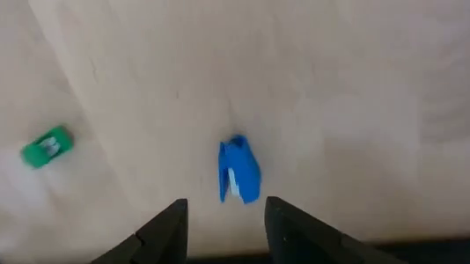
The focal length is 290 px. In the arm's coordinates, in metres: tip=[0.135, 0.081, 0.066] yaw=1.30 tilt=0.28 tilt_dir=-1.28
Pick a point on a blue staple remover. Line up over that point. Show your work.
Blue staple remover: pixel (237, 172)
Spot straight below the gripper: (244, 139)
Offset right in the image ≈ -0.002 m
Offset up in the image ≈ -0.017 m
Image right, in the arm's axes = (cos(yaw), sin(yaw)) = (cos(1.30), sin(1.30)) = (0.267, 0.964)
Image up, in the arm's axes = (-sin(yaw), cos(yaw)) = (-0.964, 0.267)
Move = offset right × image right + offset up × image up = -0.002 × (0.267, 0.964) + (-0.017) × (-0.964, 0.267) = (0.016, -0.006) m
Goal = tip + move = (0.135, 0.081) + (0.016, -0.006) = (0.151, 0.075) m
Distance to move = √(0.016² + (-0.006)²) = 0.017 m
Lined up before moving (within 0.02 m)? 0.017 < 0.02, so yes
